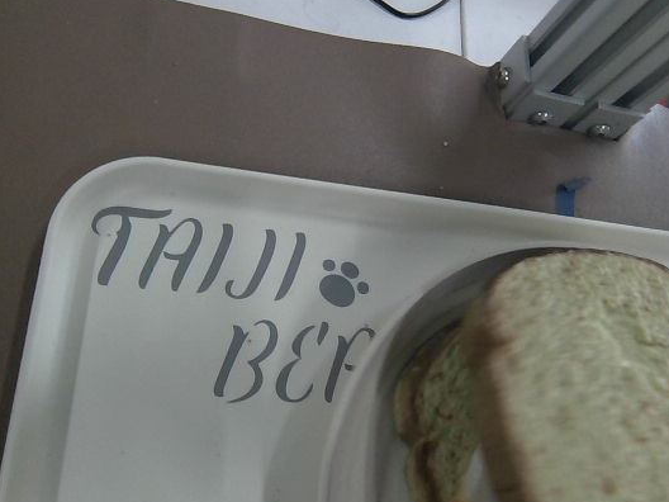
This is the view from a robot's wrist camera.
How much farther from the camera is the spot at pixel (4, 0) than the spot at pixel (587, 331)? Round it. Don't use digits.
two inches
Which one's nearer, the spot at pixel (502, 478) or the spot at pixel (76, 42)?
the spot at pixel (502, 478)
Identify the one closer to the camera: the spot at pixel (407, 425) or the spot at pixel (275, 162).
the spot at pixel (407, 425)
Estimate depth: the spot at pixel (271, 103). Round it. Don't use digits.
ten inches
